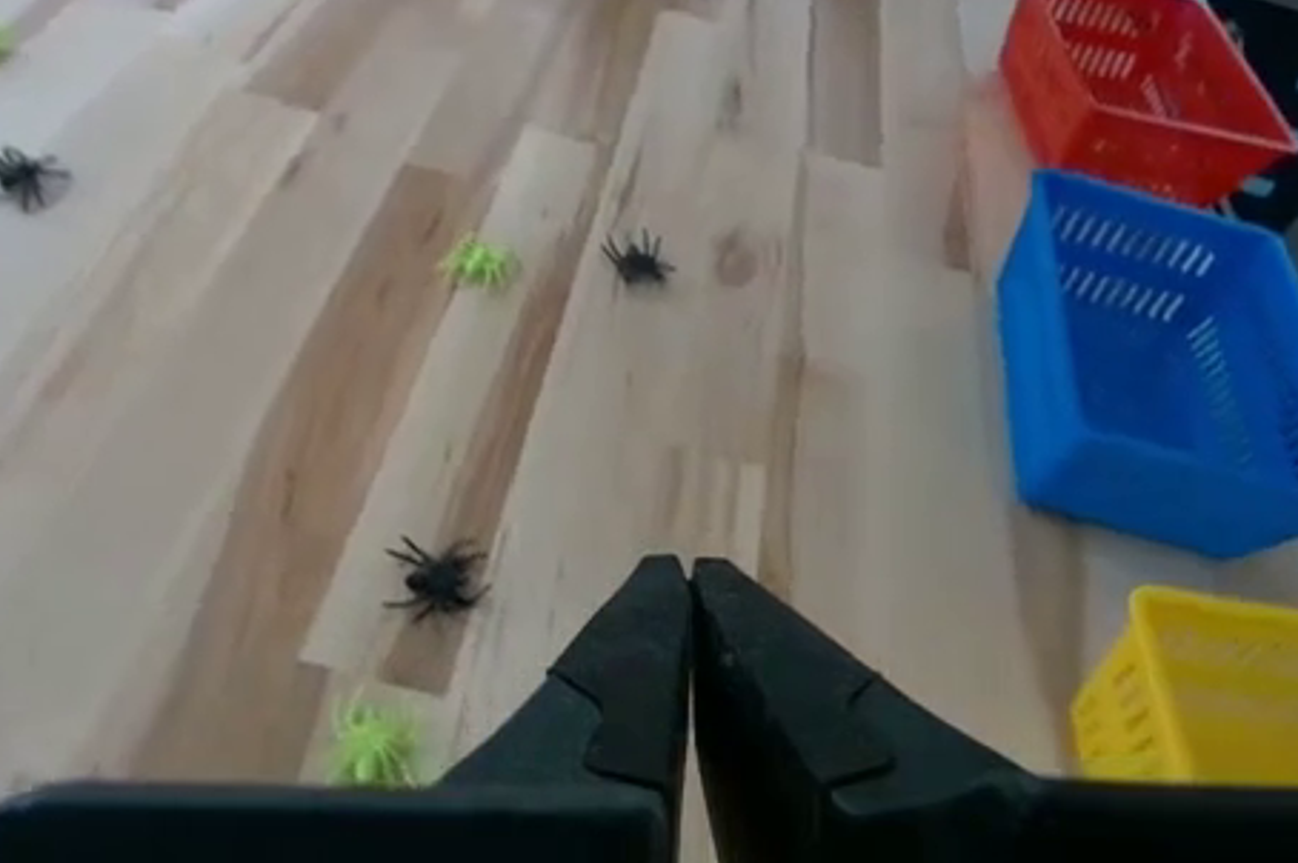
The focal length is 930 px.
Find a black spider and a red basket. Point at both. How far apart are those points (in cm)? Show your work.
Black spider: pixel (436, 570), depth: about 29.5 cm
Red basket: pixel (1159, 147), depth: about 45.5 cm
Gap in the image plane: about 37.8 cm
Depth gap = 45.5 - 29.5 = 16.0 cm
Straight-line distance = sqrt(gap in the image plane^2 + depth gap^2) = sqrt(37.8^2 + 16.0^2) = 41.0 cm
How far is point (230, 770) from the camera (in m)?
0.249
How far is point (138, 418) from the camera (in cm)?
30.9
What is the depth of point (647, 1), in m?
0.535
